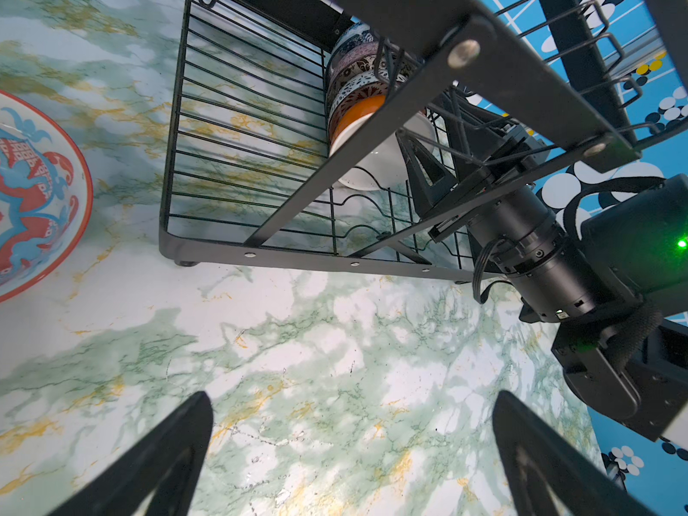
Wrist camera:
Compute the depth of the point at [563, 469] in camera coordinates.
~3 inches
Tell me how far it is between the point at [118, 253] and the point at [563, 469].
~11 inches
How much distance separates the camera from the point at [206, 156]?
~11 inches
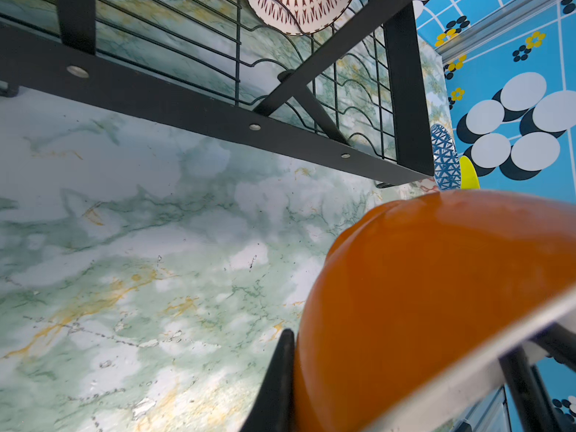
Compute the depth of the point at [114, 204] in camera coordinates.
~7 inches
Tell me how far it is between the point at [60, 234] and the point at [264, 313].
~6 inches
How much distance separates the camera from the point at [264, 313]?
~9 inches
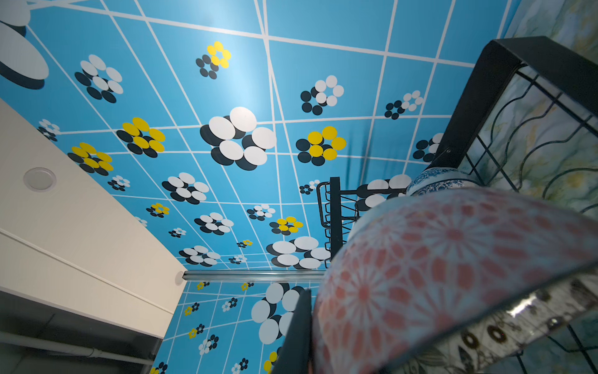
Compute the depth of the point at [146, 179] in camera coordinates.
~23 inches
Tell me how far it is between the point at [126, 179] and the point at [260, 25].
~22 inches
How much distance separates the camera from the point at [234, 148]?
~19 inches
